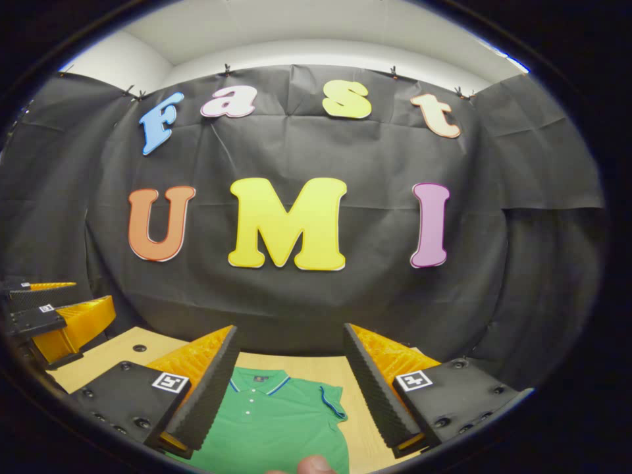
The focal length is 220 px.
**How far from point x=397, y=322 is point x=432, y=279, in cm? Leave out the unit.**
20.5

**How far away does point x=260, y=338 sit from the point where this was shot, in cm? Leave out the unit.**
61.1

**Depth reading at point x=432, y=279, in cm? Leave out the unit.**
65.2

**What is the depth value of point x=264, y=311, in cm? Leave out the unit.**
60.7

